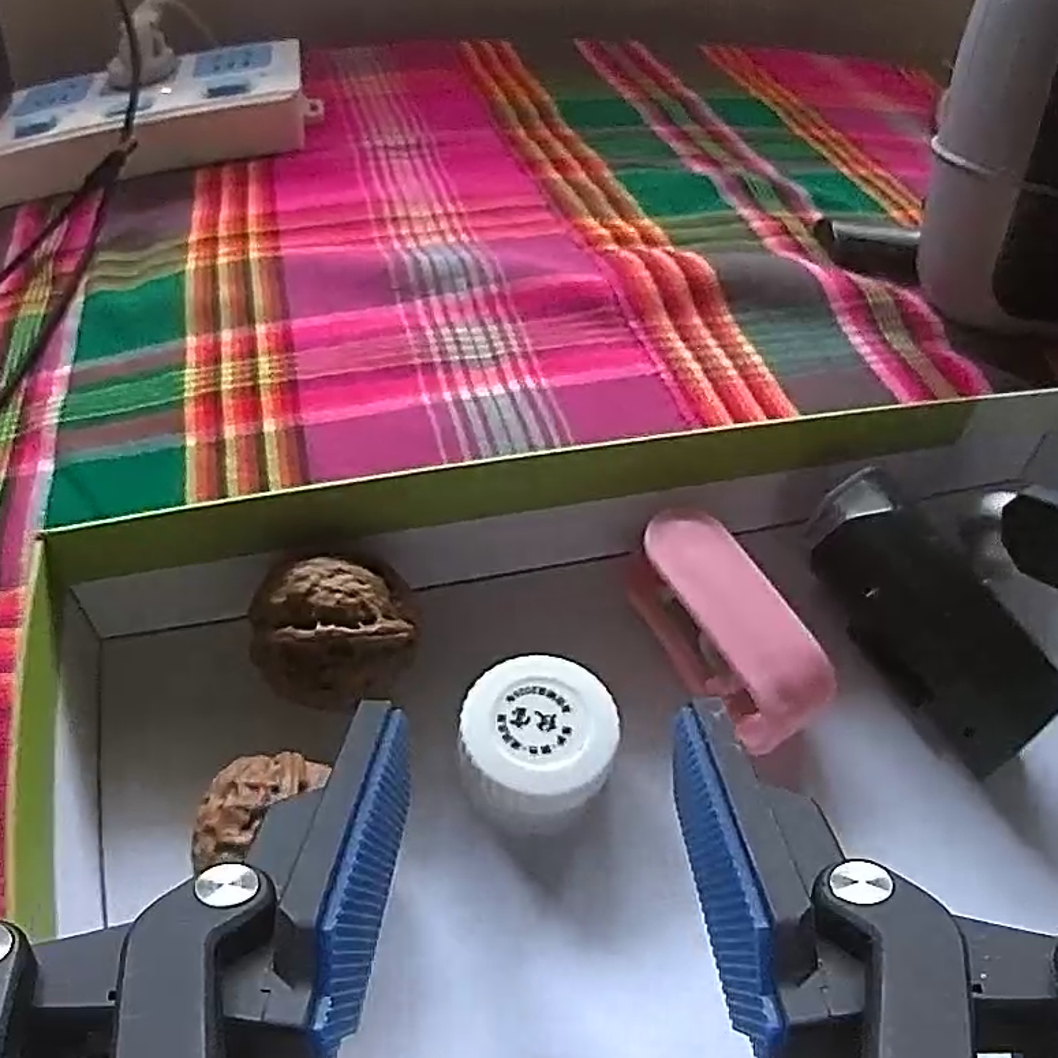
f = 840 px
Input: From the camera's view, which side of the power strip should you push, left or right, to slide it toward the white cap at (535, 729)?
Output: left
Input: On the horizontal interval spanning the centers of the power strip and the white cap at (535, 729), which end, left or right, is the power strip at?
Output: left
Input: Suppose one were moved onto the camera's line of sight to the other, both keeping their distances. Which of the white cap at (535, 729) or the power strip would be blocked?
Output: the power strip
